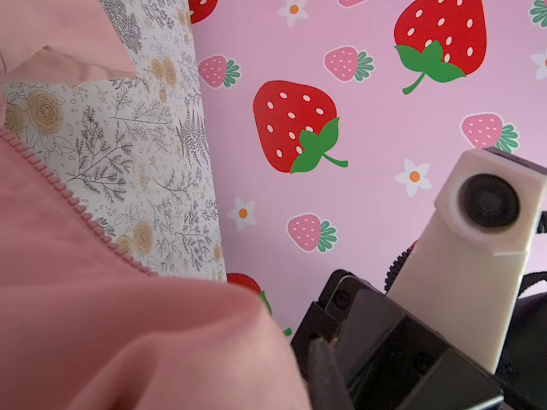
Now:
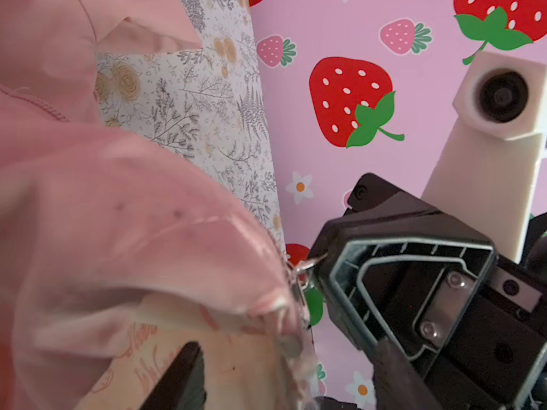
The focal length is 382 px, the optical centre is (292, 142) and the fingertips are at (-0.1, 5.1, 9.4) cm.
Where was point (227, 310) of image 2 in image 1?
out of view
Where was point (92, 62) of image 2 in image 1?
[0, 95]
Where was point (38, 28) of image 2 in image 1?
out of view
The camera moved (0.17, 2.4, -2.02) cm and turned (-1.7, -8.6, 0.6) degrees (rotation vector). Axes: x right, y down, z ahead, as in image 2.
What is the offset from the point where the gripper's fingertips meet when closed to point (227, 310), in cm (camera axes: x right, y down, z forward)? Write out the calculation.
Same point in image 1: out of view, so can't triangulate
Depth ≈ 9.4 cm
Right of the camera ≈ -1.6 cm
Down from the camera ≈ 3.9 cm
From the fingertips = (right, down, depth) − fingertips = (-1.6, 3.9, 9.4) − (-0.1, 5.1, 9.4) = (-1.5, -1.2, 0.0) cm
Between the fingers? maybe
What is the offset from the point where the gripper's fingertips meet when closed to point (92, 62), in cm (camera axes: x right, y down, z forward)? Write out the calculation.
Same point in image 1: (0, 95)
Lens distortion: small, but non-square pixels can throw off triangulation
Depth ≈ 28.5 cm
Right of the camera ≈ -14.9 cm
Down from the camera ≈ -5.7 cm
From the fingertips = (right, down, depth) − fingertips = (-14.9, -5.7, 28.5) − (-0.1, 5.1, 9.4) = (-14.8, -10.8, 19.1) cm
Between the fingers? no
